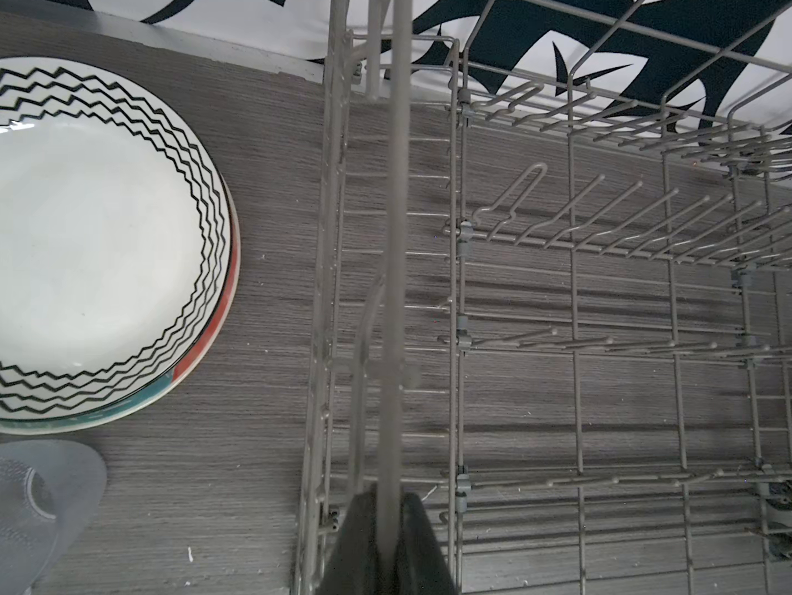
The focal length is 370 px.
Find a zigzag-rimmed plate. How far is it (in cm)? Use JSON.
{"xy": [26, 239], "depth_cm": 24.8}
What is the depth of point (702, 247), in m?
0.411
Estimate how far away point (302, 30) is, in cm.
31.8
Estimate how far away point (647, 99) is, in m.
0.385
